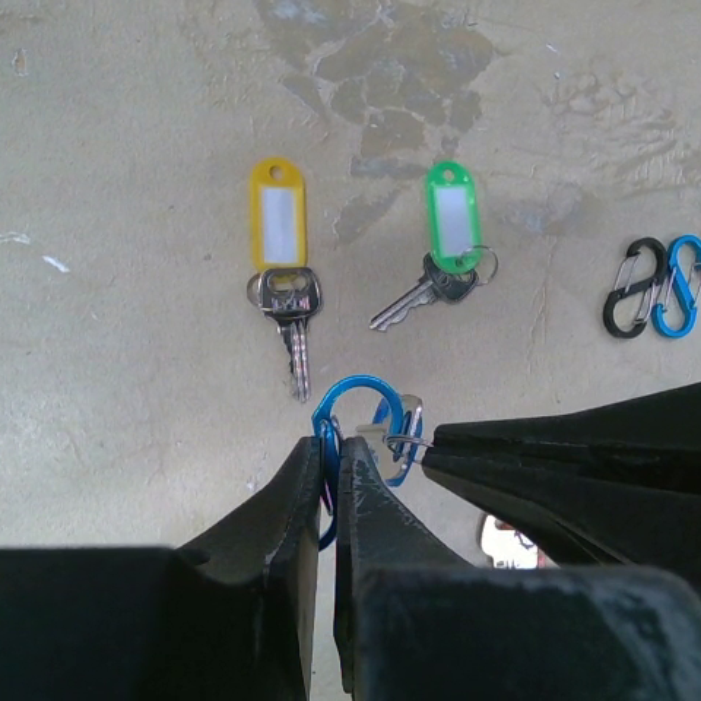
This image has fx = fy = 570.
From the yellow-tagged key at pixel (278, 189) to the green-tagged key at pixel (453, 222) it is 0.076 metres.
At its longest, the yellow-tagged key at pixel (278, 189) measures roughly 0.044 metres.
Tip to tip, the green-tagged key at pixel (453, 222) measures about 0.049 metres.
The camera depth at the green-tagged key at pixel (453, 222) is 0.245 metres.
The width across the yellow-tagged key at pixel (278, 189) works out to 0.021 metres.
